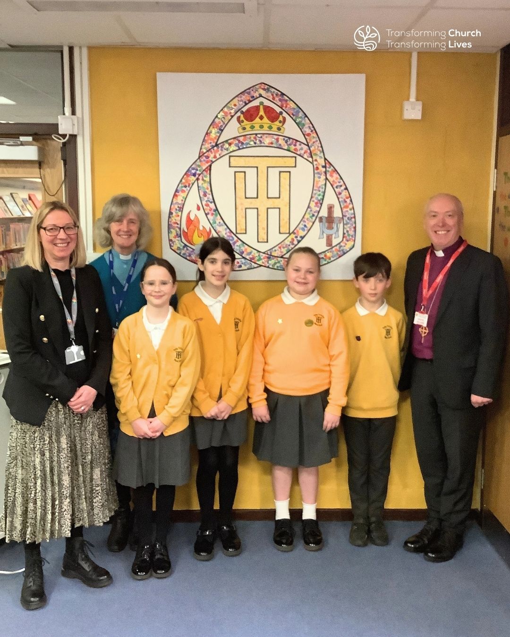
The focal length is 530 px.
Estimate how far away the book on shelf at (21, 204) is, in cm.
311.7
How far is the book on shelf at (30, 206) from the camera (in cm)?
304.1
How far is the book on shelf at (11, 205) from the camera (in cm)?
318.8
